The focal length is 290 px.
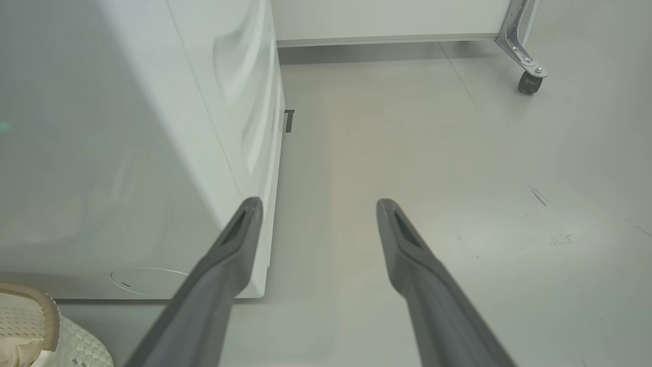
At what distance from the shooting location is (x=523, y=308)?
16.19 inches

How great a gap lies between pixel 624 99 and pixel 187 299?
3.394 ft

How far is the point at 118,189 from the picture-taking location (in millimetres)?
195

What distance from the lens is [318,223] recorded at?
1.615 feet

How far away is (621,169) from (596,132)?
4.24 inches

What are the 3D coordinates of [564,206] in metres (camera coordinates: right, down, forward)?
(0.409, 0.039, 0.522)

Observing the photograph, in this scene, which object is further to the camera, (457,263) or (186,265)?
(457,263)

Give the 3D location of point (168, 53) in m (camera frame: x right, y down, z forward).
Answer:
(-0.089, -0.073, 0.156)

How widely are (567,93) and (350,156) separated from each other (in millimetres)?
586

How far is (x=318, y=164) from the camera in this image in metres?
0.58

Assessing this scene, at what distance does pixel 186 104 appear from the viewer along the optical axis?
178mm

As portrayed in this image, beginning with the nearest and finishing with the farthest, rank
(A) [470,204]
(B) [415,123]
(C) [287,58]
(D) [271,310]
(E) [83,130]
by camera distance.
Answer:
(E) [83,130]
(D) [271,310]
(A) [470,204]
(B) [415,123]
(C) [287,58]

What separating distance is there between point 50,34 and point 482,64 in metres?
0.94

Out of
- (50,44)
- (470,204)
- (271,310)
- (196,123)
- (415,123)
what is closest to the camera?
(50,44)

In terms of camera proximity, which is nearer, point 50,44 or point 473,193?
point 50,44

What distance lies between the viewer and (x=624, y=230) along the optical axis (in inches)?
19.32

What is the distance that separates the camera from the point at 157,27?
0.472ft

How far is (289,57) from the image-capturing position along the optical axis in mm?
866

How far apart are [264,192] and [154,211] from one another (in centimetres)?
20.2

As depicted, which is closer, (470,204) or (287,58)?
(470,204)

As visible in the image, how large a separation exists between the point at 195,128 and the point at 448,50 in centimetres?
89.8

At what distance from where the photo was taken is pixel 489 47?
890mm

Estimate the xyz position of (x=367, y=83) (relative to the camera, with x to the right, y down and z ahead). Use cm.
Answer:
(10.4, -26.3, 76.9)
